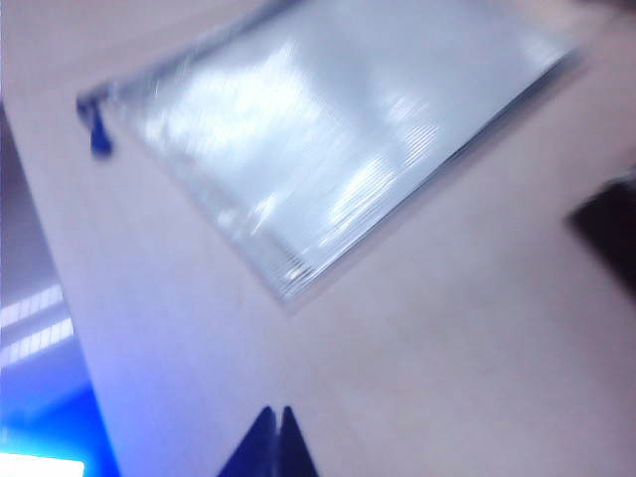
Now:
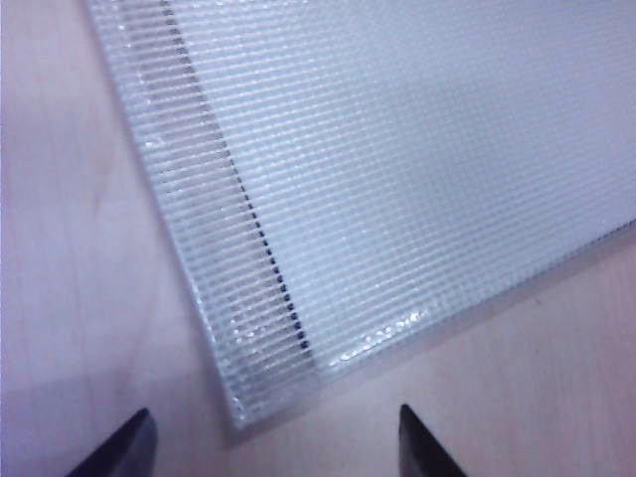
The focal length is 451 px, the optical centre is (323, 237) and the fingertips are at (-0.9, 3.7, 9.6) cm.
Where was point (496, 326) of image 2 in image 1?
[398, 233]
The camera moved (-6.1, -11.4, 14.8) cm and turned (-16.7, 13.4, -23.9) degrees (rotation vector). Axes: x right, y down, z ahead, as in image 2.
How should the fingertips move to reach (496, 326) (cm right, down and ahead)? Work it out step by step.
Same point in image 1: (398, 233)
Lens distortion: small
Corrected for the turn = (398, 233) rotated by (16.7, -13.4, 23.9) degrees = (318, 112)
Disparity in y = 112 - 326 = -214 px
Pixels from centre = 112 - 237 = -125 px
Depth = (focal length × move down - pixels from centre × move ahead) / disparity = (451 × (-11.4) - (-125) × 14.8) / (-214) = (-5141.4 - (-1850)) / (-214) = -3291.4 / (-214) = 15.4 cm
Right of the camera = (x - centre x) × depth / focal length = (496 - 323) × 15.4 / 451 = 5.9 cm
Down from the camera = (y - centre y) × depth / focal length = (326 - 237) × 15.4 / 451 = 3.0 cm
Offset = (right, down, depth) - fingertips = (5.9, 3.0, 15.4) - (-0.9, 3.7, 9.6) = (6.8, -0.7, 5.8) cm
Between the fingers? no
